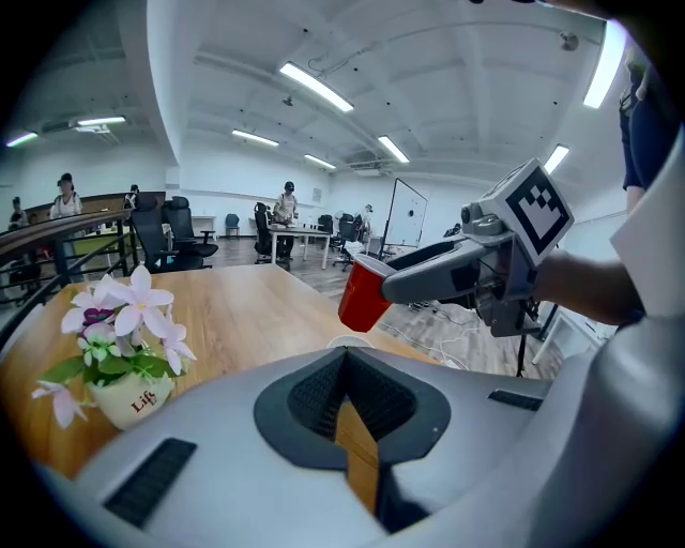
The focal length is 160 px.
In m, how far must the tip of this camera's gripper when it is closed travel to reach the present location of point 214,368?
0.28

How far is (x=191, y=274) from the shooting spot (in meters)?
0.51

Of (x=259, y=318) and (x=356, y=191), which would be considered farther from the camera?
(x=356, y=191)

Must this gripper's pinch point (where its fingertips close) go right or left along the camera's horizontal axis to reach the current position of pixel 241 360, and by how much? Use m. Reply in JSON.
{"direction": "left", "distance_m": 0.193}

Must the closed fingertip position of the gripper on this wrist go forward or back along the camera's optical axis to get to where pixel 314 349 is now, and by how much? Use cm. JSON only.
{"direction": "forward", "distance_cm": 20.9}

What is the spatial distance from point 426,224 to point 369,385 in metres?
5.05

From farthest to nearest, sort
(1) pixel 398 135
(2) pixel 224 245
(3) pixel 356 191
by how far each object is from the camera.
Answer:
(3) pixel 356 191 → (2) pixel 224 245 → (1) pixel 398 135

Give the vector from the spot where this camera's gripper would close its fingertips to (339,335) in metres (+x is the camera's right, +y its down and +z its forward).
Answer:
(-0.013, 0.106, 0.268)

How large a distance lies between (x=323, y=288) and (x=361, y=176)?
493.3 centimetres

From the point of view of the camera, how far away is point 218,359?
0.762 feet

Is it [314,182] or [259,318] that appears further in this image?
[314,182]

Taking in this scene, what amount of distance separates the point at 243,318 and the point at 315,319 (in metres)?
0.19

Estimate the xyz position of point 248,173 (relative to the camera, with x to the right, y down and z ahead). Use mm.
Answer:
(-2951, -3076, 4266)

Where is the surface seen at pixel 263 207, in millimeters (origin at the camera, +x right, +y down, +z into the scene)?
(-1275, -1041, 2394)

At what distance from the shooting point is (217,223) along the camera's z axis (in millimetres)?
4196

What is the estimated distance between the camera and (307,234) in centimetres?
279.1

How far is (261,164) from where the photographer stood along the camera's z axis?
4410 mm

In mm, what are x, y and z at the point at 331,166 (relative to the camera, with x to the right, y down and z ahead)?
(-380, -3728, 5183)

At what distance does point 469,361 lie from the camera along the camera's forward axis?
1.28 metres

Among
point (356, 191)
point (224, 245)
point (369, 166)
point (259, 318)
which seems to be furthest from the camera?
point (356, 191)

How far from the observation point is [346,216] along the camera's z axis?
367.4 cm

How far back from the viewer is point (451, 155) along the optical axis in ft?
10.88

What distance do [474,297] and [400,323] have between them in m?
1.91

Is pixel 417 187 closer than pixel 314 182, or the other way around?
pixel 417 187

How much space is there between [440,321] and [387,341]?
7.034 feet

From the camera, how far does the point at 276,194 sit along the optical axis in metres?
5.15

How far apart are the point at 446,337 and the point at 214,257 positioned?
4.30 m
